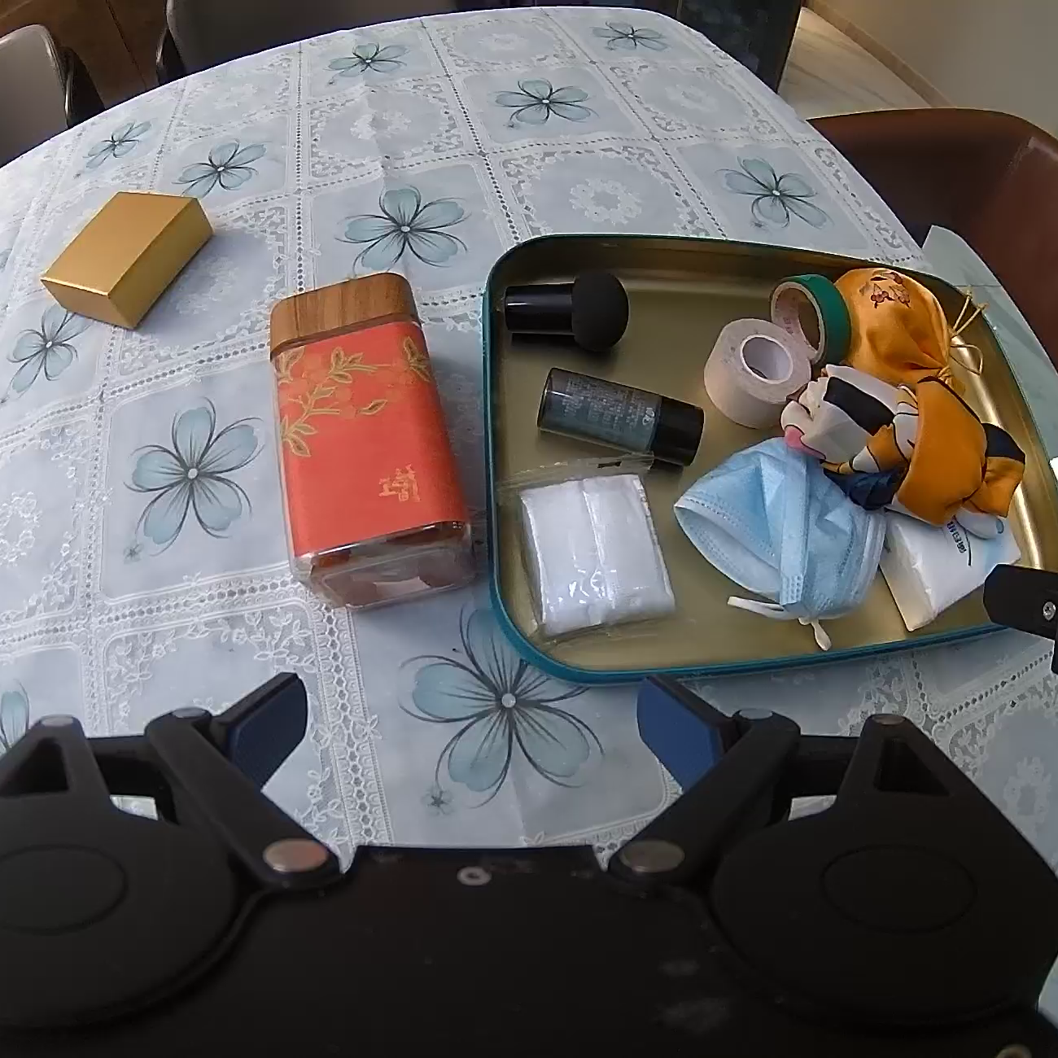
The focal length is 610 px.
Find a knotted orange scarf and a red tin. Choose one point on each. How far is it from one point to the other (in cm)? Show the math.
Knotted orange scarf: pixel (943, 456), depth: about 19.0 cm
Red tin: pixel (365, 440), depth: about 20.8 cm
Offset across the image: about 22.5 cm
Depth offset = 20.8 - 19.0 = 1.8 cm
Total distance = sqrt(offset across the image^2 + depth offset^2) = sqrt(22.5^2 + 1.8^2) = 22.6 cm
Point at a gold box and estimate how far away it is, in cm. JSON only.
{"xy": [129, 253], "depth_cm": 29.8}
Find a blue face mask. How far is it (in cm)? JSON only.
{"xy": [780, 522], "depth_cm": 22.4}
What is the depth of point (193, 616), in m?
0.26
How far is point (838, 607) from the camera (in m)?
0.21
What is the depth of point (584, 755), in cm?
22.9
